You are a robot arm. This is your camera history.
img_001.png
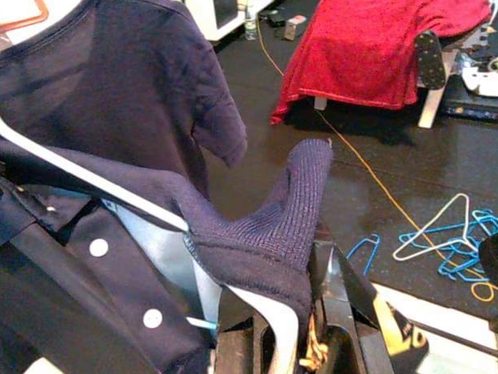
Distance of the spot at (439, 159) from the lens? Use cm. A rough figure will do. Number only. 115
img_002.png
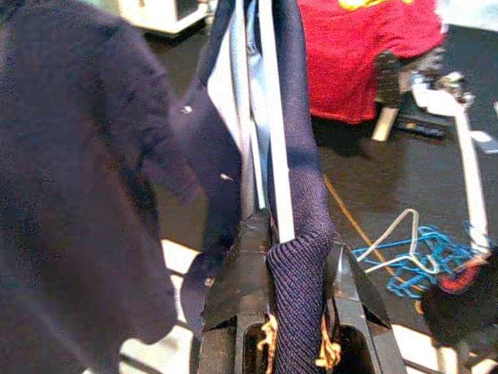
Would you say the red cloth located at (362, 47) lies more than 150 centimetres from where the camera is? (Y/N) N.
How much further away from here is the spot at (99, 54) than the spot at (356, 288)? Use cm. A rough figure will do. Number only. 20
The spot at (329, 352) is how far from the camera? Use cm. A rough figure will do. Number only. 7
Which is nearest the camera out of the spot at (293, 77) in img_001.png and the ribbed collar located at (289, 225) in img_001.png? ribbed collar located at (289, 225) in img_001.png
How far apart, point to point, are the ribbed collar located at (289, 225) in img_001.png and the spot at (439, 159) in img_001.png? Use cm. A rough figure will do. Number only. 127
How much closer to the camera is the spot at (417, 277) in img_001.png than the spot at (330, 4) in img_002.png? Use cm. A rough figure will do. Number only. 22
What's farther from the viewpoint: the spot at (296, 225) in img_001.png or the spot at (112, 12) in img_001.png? spot at (112, 12) in img_001.png
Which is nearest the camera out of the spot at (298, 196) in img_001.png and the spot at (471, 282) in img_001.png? spot at (298, 196) in img_001.png
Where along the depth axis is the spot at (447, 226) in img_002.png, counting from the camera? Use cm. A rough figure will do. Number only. 103
